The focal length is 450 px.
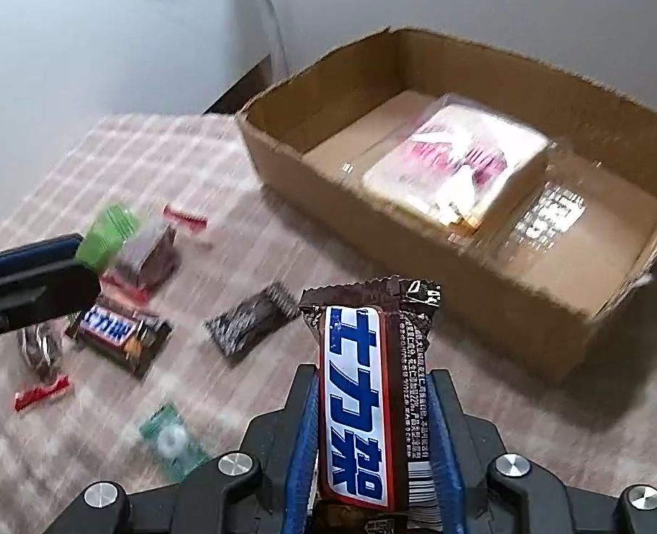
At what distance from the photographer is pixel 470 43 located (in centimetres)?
29.3

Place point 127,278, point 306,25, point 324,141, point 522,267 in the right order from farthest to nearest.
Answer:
point 306,25
point 324,141
point 127,278
point 522,267

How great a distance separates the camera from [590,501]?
6.7 centimetres

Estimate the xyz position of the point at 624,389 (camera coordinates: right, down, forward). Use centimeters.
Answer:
(14.3, 6.1, 17.7)

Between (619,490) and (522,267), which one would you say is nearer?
(619,490)

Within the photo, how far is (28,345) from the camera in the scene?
246mm

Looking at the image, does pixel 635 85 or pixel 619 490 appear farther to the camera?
pixel 635 85

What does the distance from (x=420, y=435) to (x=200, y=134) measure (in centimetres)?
37.4

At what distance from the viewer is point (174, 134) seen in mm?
417

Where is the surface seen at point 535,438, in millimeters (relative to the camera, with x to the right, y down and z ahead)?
(93, 79, 177)

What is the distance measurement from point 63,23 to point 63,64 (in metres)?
0.06

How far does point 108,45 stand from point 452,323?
1.892 ft

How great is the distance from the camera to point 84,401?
0.790 feet

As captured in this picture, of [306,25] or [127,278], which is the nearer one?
[127,278]

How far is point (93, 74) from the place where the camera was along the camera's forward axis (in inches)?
19.91

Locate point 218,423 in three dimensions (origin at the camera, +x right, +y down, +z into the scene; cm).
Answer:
(-5.8, 8.1, 21.8)

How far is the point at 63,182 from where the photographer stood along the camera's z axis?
16.86 inches

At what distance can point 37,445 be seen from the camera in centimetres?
22.6

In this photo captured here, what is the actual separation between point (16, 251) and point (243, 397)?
134mm

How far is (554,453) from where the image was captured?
16.9cm

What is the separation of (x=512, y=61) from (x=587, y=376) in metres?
0.22

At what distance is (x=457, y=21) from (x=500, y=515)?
0.71 metres

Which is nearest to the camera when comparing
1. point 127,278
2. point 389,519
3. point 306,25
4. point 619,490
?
point 389,519
